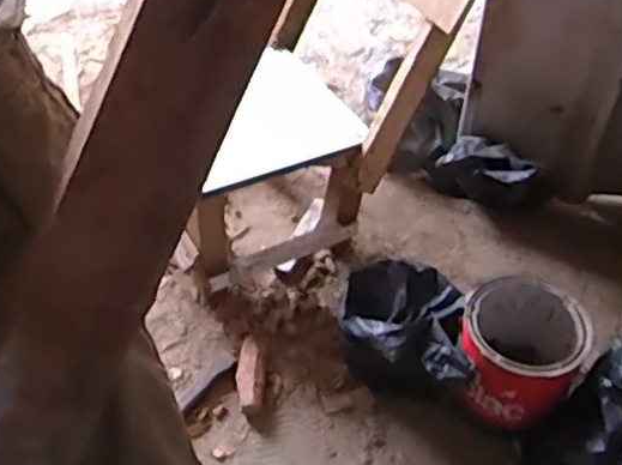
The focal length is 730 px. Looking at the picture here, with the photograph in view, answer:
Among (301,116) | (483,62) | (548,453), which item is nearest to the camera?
(548,453)

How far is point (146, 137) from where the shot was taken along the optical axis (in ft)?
1.110

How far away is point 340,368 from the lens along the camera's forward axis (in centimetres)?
99.6

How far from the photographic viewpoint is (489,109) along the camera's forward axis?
125.7 cm

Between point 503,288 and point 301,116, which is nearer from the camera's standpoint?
point 503,288

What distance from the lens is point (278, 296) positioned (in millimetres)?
1088

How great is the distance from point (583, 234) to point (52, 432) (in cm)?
105.3

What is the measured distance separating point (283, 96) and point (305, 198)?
0.810 ft

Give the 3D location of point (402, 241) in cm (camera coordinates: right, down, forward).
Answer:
(14.9, 1.5, 118.5)

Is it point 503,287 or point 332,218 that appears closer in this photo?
point 503,287

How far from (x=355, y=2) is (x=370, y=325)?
1.156 meters

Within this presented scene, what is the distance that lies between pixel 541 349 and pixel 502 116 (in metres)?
0.455

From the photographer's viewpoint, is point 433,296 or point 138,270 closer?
point 138,270

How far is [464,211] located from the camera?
123.4 cm

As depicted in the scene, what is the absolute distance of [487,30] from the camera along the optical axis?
1144mm

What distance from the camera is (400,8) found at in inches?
69.90

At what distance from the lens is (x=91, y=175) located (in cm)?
33.8

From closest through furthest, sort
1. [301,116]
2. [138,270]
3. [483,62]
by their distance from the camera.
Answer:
[138,270] < [301,116] < [483,62]

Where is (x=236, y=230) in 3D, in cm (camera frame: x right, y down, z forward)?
(-12.4, -0.3, 121.7)

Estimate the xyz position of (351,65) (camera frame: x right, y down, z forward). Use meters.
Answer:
(0.090, -0.368, 1.610)

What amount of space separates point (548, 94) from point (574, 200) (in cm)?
22.7

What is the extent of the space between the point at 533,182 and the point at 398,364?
1.478 feet

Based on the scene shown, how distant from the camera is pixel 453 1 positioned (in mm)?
917
